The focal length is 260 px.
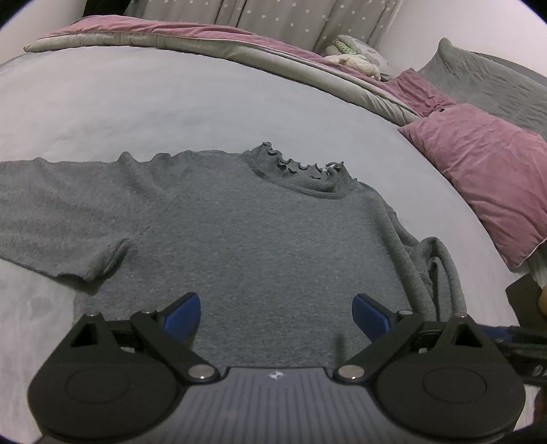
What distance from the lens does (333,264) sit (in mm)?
237

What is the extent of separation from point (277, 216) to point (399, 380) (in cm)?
21.6

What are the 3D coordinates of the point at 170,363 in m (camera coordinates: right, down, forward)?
(-0.030, 0.036, 0.062)

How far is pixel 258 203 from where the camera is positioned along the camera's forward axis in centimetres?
26.1

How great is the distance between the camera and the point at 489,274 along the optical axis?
0.365 meters

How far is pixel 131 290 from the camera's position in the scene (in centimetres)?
15.3

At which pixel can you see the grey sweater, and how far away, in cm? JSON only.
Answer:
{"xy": [260, 239], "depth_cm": 22.8}

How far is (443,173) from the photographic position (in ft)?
2.093

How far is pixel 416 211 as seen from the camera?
395 mm

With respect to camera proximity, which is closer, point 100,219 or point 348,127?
point 100,219

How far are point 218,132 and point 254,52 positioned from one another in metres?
0.609

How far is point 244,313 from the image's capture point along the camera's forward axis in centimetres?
17.4

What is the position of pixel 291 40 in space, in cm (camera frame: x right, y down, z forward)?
(12.6, -169.7, 170.3)

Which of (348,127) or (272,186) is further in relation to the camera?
(348,127)

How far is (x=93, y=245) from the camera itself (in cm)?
15.9

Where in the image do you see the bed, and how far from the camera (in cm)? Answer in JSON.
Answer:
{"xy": [137, 102], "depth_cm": 33.3}

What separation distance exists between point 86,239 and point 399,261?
1.012 ft

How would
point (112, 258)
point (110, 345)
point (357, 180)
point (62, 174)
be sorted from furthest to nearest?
point (357, 180) > point (62, 174) > point (112, 258) > point (110, 345)

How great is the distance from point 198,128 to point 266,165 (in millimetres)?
122
